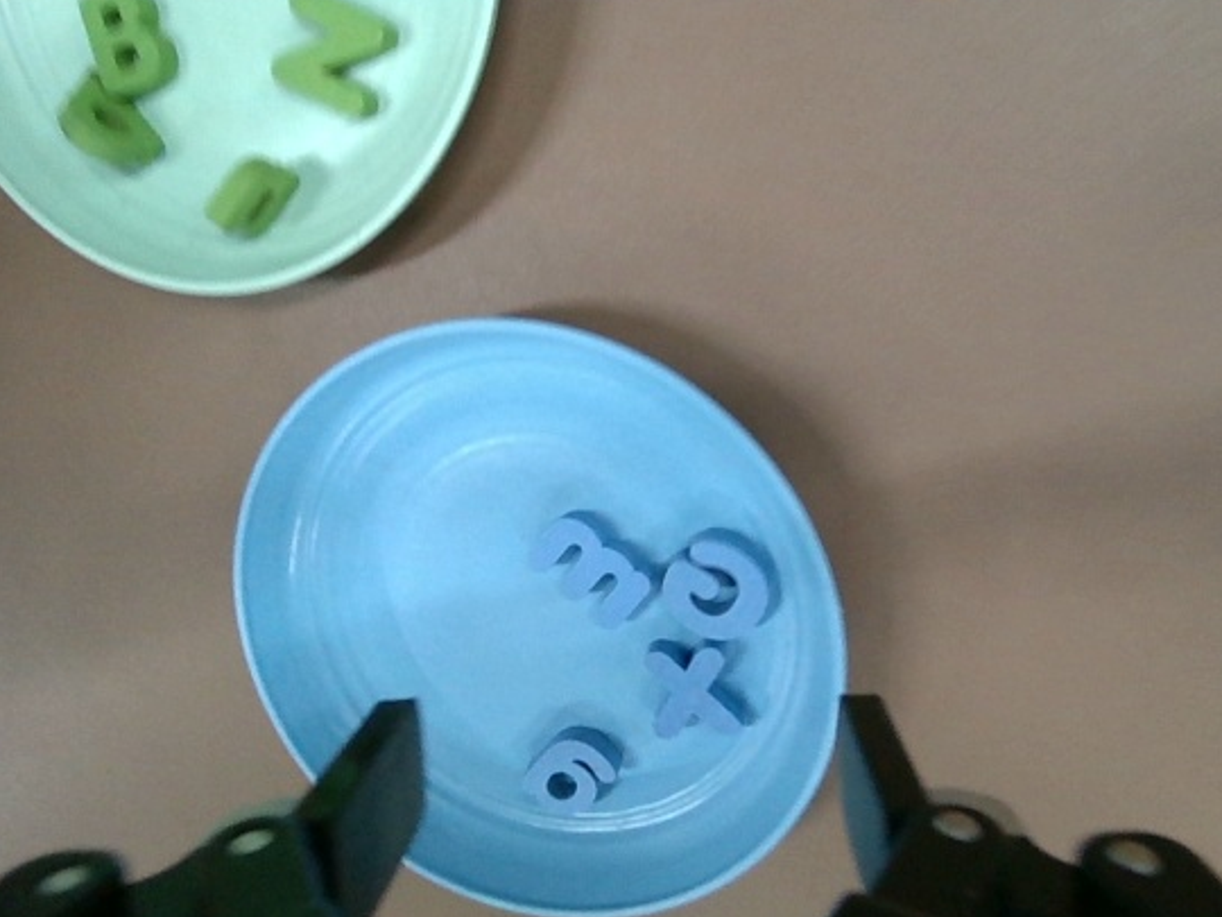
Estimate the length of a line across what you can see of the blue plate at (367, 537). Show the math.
Actual size ≈ 18.7 cm
Edge pixels: (298, 398), (786, 834)
Size in pixels = √((786 − 298)² + (834 − 398)²) = 654 px
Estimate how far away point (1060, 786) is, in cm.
25.9
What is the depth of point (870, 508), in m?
0.26
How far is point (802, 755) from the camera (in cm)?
25.1
